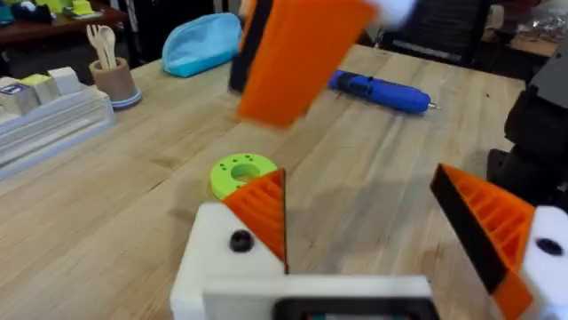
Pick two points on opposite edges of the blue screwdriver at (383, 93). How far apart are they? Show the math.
True size ≈ 4.2 cm
Opposite edges: (381, 104), (386, 81)
Size in pixels = sqrt((386 - 381)^2 + (104 - 81)^2) = 24 px
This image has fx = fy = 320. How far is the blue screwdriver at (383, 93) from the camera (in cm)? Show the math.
Depth = focal length * true size / size in pixels = 320 * 4.2 / 24 = 56.0 cm
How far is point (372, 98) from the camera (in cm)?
62.5
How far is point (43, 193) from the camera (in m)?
0.393
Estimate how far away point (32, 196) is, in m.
0.388
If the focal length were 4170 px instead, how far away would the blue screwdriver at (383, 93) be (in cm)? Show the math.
Depth = focal length * true size / size in pixels = 4170 * 4.2 / 24 = 729.8 cm
